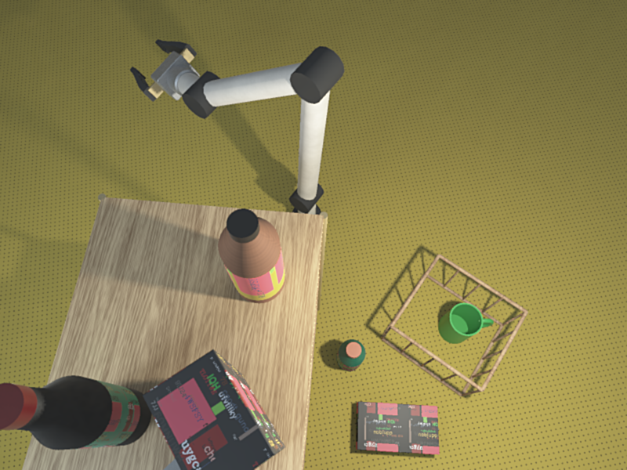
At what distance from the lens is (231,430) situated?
1.183ft

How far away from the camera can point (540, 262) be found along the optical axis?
1152 millimetres

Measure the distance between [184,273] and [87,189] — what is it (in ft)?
2.53

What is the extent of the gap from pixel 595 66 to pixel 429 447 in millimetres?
1185

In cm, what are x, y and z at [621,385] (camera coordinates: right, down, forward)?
(68.1, 33.3, 104.3)

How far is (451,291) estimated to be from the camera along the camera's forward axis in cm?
111.4

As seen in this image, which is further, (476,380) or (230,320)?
(476,380)

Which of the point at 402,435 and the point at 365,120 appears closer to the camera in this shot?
the point at 402,435

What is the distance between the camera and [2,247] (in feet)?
3.79

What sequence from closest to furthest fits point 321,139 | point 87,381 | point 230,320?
point 87,381, point 230,320, point 321,139

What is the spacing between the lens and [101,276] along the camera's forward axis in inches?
23.37

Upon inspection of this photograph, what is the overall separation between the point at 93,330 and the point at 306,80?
0.43 m

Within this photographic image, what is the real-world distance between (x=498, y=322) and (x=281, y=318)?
2.291ft

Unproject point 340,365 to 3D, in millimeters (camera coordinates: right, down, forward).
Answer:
(59, 283, 1026)

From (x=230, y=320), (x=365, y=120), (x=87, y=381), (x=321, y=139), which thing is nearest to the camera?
(x=87, y=381)

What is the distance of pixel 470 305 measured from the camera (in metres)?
1.01

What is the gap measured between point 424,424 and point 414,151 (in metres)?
0.69

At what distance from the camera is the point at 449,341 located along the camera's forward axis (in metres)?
1.07

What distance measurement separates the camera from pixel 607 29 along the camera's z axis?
4.750 feet

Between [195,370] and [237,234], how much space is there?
124 millimetres

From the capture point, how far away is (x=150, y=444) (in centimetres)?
52.0

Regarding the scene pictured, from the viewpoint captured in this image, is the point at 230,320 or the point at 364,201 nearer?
the point at 230,320

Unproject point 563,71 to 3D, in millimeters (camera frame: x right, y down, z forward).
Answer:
(733, -478, 1383)
